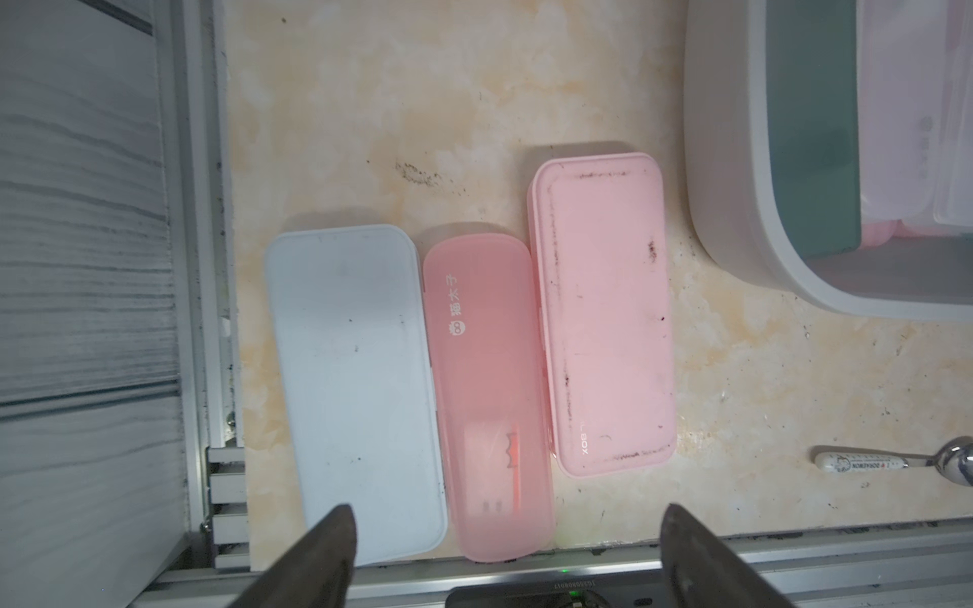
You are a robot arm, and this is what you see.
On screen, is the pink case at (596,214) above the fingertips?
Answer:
yes
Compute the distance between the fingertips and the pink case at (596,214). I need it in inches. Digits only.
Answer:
7.2
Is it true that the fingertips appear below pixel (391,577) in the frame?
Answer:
no
